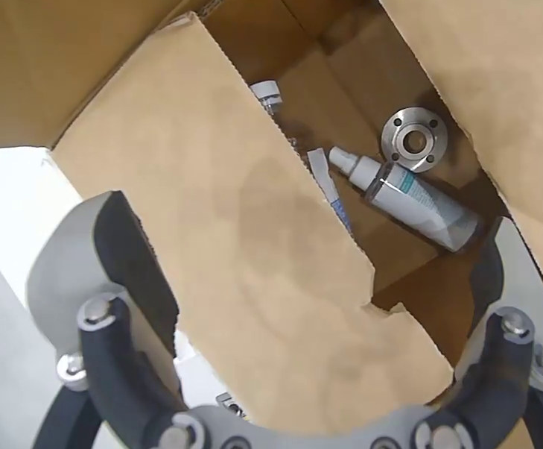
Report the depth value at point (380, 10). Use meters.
It's about 0.269 meters away.
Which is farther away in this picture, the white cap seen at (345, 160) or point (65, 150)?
The white cap seen at (345, 160) is deeper.
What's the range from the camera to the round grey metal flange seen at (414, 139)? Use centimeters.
Close to 27.7 centimeters.
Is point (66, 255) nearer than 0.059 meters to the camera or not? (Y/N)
N
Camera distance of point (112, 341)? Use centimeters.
It's about 8.1 centimeters away.
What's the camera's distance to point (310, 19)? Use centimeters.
Roughly 24.5 centimeters.
